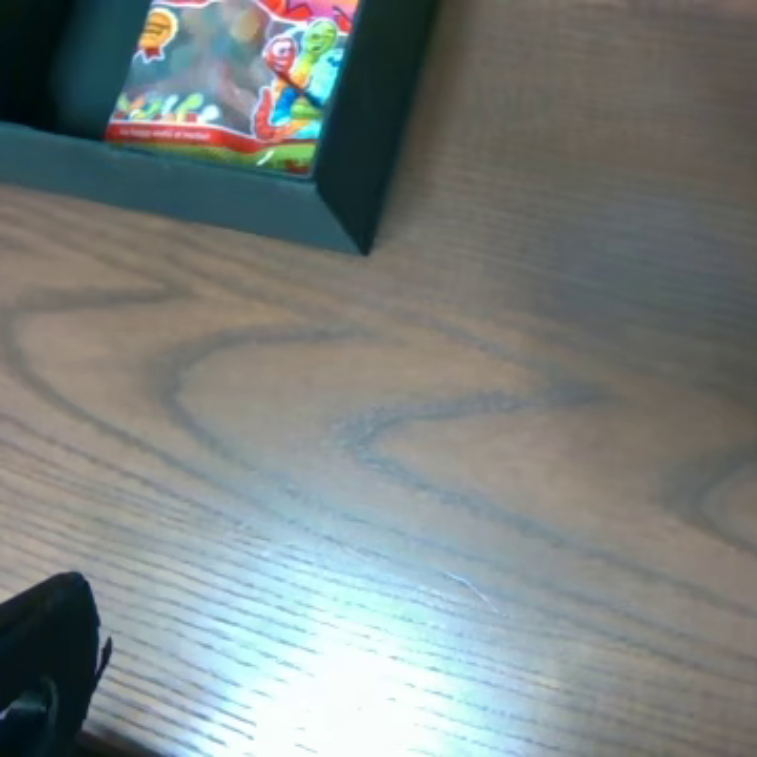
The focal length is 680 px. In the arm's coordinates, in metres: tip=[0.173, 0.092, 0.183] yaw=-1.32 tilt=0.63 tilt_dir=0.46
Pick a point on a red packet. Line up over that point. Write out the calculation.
Red packet: at (236, 66)
Spot straight below the gripper: (490, 545)
Gap right in the image ~ -0.113 m
Gap up in the image ~ 0.216 m
Image right, in the arm's axes = (cos(yaw), sin(yaw)) = (cos(-1.32), sin(-1.32)) = (0.248, -0.969)
Image up, in the arm's axes = (-sin(yaw), cos(yaw)) = (0.969, 0.248)
Move = gap right * image right + gap up * image up = -0.113 * (0.248, -0.969) + 0.216 * (0.969, 0.248) = (0.181, 0.163) m
Target = tip + move = (0.173, 0.092) + (0.181, 0.163) = (0.354, 0.255) m
Distance to move = sqrt(0.181**2 + 0.163**2) = 0.244 m
Lined up before the move (within 0.02 m)? 0.244 >= 0.02, so no
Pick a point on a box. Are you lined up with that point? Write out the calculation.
Box: at (1, 80)
Spot straight below the gripper: (490, 545)
Gap right in the image ~ -0.229 m
Gap up in the image ~ 0.215 m
Image right, in the arm's axes = (cos(yaw), sin(yaw)) = (cos(-1.32), sin(-1.32)) = (0.248, -0.969)
Image up, in the arm's axes = (-sin(yaw), cos(yaw)) = (0.969, 0.248)
Move = gap right * image right + gap up * image up = -0.229 * (0.248, -0.969) + 0.215 * (0.969, 0.248) = (0.152, 0.275) m
Target = tip + move = (0.173, 0.092) + (0.152, 0.275) = (0.325, 0.367) m
Distance to move = sqrt(0.152**2 + 0.275**2) = 0.314 m
Lined up (within 0.02 m)? 0.314 >= 0.02, so no
